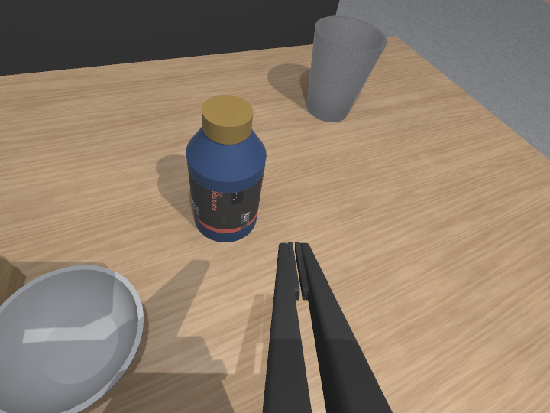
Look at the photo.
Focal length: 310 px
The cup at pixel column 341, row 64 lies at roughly 303 mm from the camera.
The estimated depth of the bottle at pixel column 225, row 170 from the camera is 192 mm.
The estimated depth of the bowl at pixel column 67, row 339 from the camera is 195 mm.
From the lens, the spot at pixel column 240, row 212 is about 225 mm away.
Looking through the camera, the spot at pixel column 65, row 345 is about 193 mm away.
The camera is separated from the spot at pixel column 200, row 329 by 213 mm.
